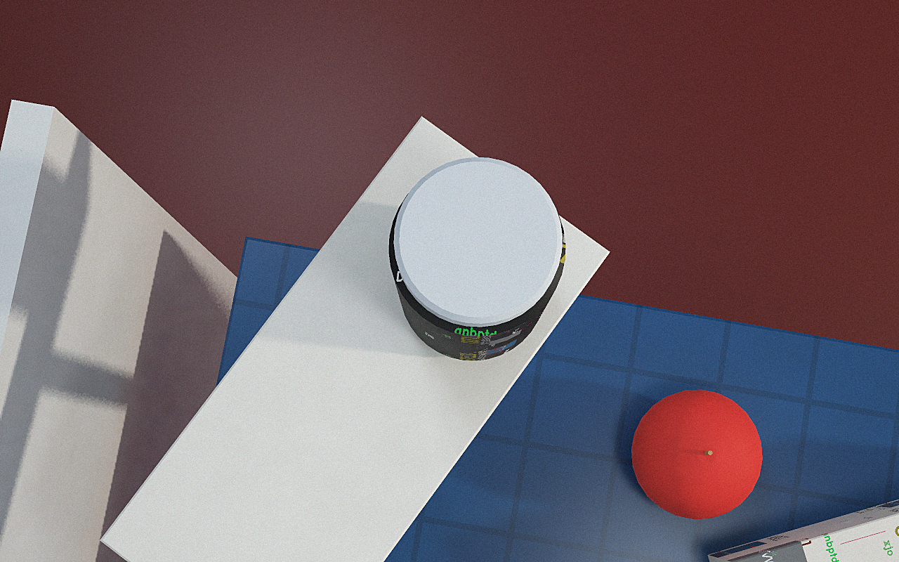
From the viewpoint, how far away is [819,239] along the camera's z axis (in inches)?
61.72

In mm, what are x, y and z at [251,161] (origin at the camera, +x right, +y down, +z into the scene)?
(-217, -132, 1580)

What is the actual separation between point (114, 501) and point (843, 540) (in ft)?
1.469

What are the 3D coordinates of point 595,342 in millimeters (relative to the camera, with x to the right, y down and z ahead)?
(90, 38, 884)

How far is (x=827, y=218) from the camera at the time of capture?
157.1cm

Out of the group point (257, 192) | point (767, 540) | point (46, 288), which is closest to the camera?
point (46, 288)

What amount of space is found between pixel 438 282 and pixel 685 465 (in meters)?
0.351

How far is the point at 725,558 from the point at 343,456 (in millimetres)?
288

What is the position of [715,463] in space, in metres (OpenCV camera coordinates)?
(0.149, 0.102, 0.805)

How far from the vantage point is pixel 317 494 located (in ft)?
2.053

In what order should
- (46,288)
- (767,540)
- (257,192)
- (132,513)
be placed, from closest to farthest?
(132,513)
(46,288)
(767,540)
(257,192)

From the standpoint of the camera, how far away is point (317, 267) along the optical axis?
63.9cm

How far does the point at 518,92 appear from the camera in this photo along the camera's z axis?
62.61 inches

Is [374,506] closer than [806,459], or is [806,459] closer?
[374,506]

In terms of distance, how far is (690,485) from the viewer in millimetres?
808

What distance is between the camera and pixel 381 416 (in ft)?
2.068

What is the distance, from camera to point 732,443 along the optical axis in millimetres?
809

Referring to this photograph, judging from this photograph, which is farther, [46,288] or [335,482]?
[46,288]

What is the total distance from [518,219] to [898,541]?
0.403 metres

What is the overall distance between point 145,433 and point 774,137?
0.873 metres

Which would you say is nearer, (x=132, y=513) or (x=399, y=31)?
(x=132, y=513)

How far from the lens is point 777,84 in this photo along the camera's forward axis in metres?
1.591
